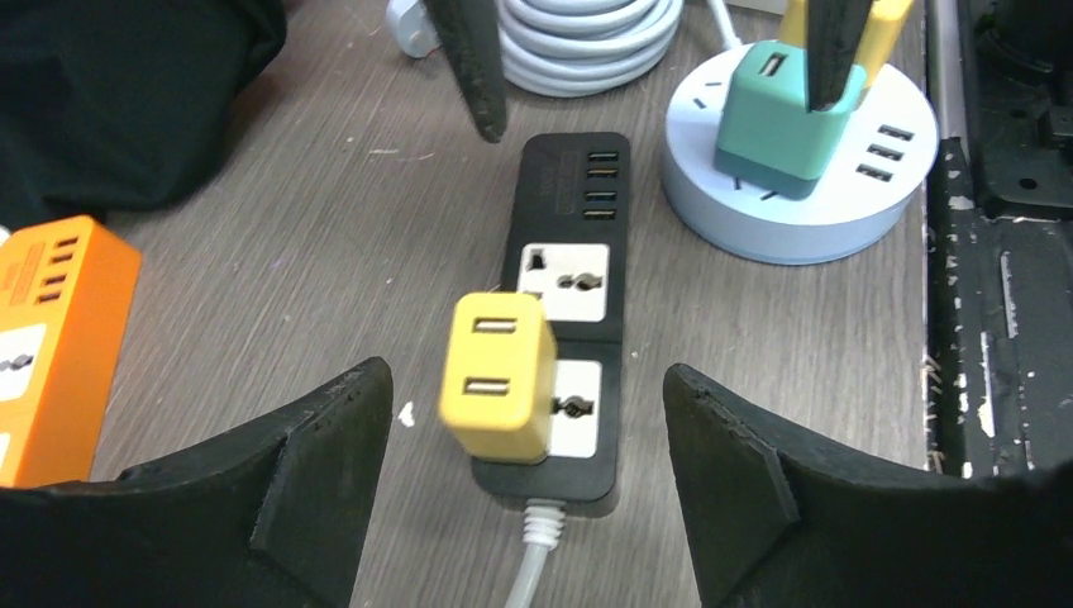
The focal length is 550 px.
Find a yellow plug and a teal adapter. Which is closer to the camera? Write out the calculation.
Yellow plug: pixel (497, 393), depth ≈ 14.4 cm
Teal adapter: pixel (776, 142), depth ≈ 19.6 cm
Depths: 14.4 < 19.6
Closer to the camera: yellow plug
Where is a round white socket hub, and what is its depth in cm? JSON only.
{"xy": [772, 228], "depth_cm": 21.5}
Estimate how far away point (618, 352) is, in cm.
19.2
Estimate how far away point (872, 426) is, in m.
0.197
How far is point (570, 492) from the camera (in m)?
0.171
